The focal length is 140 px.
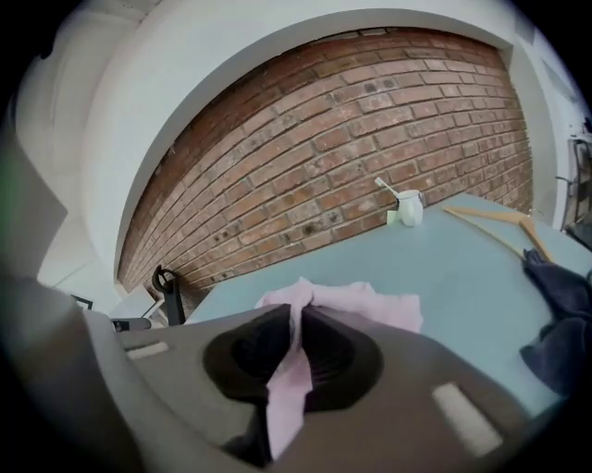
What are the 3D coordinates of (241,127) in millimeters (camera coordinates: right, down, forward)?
(-192, -370, 392)

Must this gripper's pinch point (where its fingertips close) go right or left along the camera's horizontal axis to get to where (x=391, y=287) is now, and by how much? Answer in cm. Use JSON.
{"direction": "right", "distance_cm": 18.4}

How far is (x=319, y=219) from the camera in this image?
0.474m

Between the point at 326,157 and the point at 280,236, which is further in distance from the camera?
the point at 280,236

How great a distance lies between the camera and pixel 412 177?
0.366 metres

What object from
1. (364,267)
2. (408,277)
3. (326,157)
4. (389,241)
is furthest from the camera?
(326,157)

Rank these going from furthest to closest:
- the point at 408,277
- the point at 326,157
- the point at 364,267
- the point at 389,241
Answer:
the point at 326,157
the point at 389,241
the point at 364,267
the point at 408,277

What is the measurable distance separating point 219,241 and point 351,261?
550 mm

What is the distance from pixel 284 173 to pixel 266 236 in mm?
246

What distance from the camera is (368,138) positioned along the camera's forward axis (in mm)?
350

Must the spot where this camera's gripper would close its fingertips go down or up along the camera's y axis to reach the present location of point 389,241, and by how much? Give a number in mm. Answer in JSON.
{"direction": "up", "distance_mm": 35}

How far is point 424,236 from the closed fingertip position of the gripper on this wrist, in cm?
37.6

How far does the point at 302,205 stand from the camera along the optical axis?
467 mm

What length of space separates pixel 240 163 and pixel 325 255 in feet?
1.441

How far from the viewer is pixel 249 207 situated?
19.66 inches

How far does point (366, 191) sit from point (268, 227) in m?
0.366

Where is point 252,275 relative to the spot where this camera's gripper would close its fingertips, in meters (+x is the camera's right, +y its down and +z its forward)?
(-0.187, 0.123, 0.471)

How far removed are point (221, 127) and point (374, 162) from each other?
0.543m

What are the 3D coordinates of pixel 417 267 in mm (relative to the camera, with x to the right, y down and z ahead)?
(241, 65, 226)

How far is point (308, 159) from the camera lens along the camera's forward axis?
1.334 feet

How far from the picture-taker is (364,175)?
396 millimetres

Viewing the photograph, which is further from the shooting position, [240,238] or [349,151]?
[240,238]

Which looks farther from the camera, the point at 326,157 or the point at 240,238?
the point at 240,238

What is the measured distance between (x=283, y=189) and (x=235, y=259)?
15.19 inches

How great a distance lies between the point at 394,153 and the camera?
35.1 centimetres

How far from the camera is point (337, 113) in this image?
1.104 ft

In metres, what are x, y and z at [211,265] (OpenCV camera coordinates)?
(-0.453, 0.159, 0.656)
